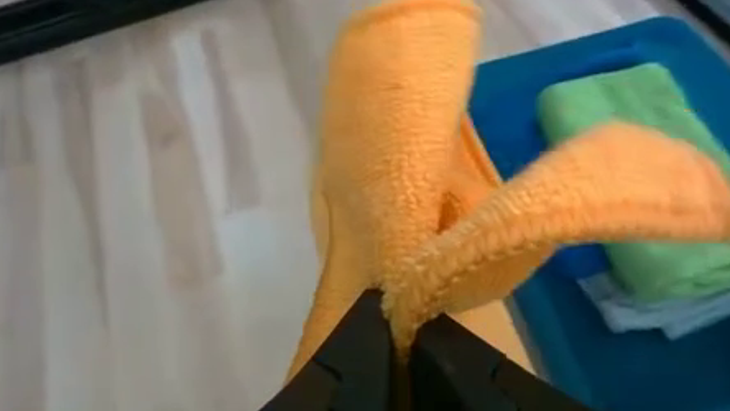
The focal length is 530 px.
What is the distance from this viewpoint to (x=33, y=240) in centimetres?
41.6

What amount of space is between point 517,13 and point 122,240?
404 millimetres

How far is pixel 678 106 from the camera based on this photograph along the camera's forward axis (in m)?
0.35

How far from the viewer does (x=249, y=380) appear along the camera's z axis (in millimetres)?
337

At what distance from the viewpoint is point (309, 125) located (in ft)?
1.50

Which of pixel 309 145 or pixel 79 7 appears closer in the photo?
pixel 309 145

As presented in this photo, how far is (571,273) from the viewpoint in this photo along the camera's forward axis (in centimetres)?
35.0

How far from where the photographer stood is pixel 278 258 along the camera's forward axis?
38.6cm

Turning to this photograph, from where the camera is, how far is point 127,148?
46.2 cm

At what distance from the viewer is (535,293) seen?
0.35 m

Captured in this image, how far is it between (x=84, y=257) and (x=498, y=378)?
1.335ft

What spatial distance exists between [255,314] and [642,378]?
0.24 m

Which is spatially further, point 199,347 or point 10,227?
point 10,227

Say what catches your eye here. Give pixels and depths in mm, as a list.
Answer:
- folded lime green towel [689, 268]: 284 mm
- orange towel [408, 293]: 89 mm

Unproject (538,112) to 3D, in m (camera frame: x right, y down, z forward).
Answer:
(0.121, -0.065, 0.378)

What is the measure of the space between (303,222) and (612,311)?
0.22 metres

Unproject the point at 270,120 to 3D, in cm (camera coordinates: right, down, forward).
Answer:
(-8.2, -7.3, 46.5)
